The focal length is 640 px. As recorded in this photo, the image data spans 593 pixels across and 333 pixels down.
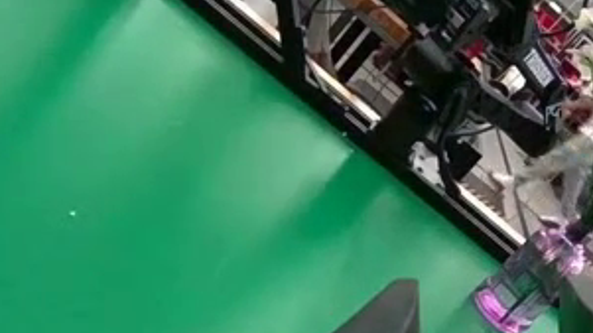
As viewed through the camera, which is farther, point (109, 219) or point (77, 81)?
point (77, 81)

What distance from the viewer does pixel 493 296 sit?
59.7cm

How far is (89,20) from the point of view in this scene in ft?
1.872

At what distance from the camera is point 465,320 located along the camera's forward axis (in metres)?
0.561

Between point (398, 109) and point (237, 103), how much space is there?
209 mm

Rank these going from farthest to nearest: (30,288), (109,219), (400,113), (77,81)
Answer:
(400,113)
(77,81)
(109,219)
(30,288)

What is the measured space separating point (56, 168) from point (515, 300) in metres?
0.413

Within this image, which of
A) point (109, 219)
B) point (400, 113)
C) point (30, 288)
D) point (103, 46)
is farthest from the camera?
point (400, 113)

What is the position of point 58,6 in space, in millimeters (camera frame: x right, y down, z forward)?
(-183, -125, 554)

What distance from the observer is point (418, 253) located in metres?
0.615

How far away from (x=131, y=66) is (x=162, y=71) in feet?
0.112

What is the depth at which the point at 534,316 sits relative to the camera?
1.921 feet

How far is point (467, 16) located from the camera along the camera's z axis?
57.8cm

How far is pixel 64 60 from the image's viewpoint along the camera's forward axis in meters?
0.490

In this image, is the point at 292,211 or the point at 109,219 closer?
the point at 109,219

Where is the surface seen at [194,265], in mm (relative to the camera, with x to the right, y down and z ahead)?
(-58, 58, 390)

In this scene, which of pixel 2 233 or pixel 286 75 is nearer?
pixel 2 233

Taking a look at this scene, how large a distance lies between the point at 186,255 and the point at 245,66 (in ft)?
1.238

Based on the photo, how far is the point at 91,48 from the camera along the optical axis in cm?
53.3

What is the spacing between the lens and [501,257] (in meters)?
0.761

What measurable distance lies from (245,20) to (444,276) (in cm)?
39.5

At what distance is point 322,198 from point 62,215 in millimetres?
266

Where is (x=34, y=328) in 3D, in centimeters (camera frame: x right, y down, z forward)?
(-10.8, 6.9, 29.0)
